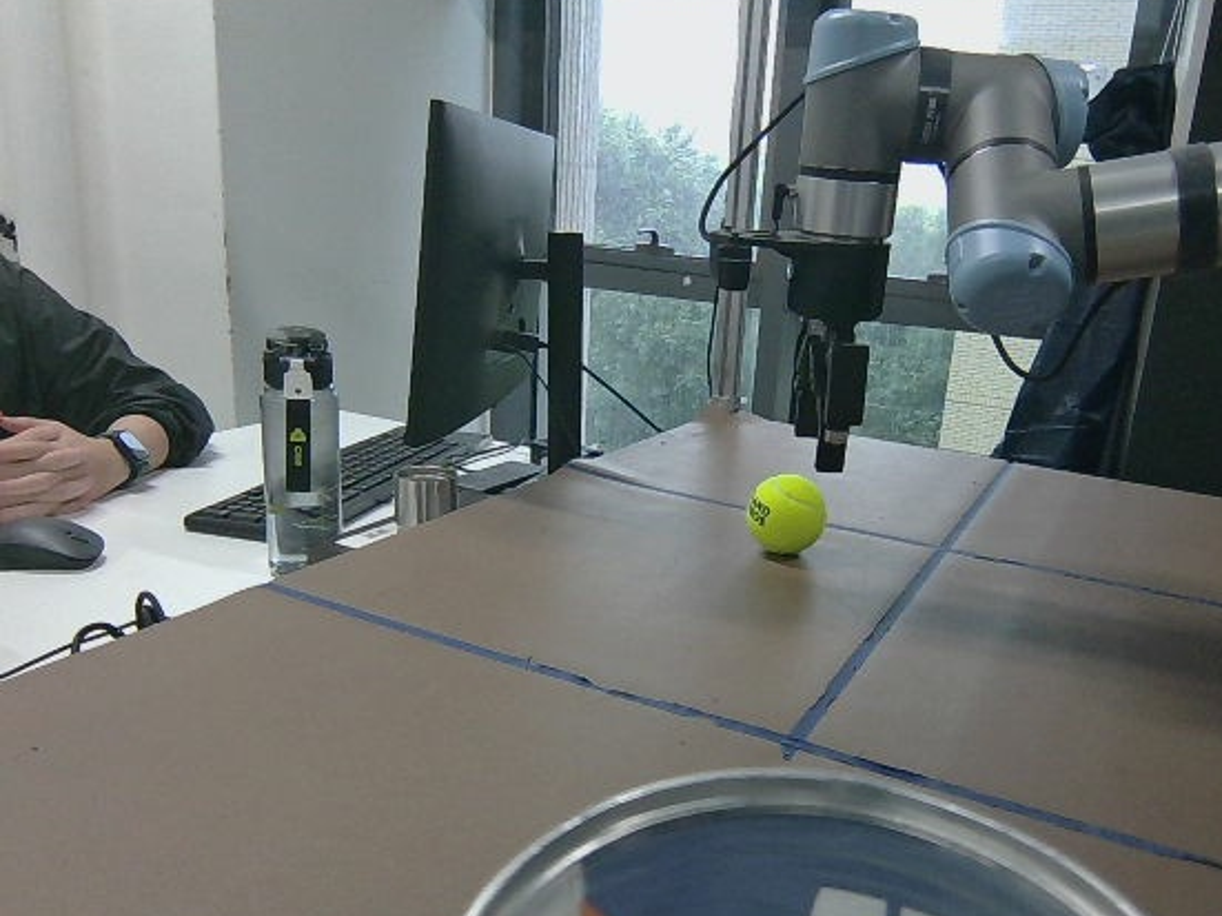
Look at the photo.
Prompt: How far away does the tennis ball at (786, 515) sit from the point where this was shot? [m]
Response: 0.851 m

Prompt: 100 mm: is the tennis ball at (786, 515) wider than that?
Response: no

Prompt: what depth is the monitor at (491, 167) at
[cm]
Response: 107.5 cm

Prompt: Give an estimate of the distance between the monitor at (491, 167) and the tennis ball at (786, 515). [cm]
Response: 51.8 cm

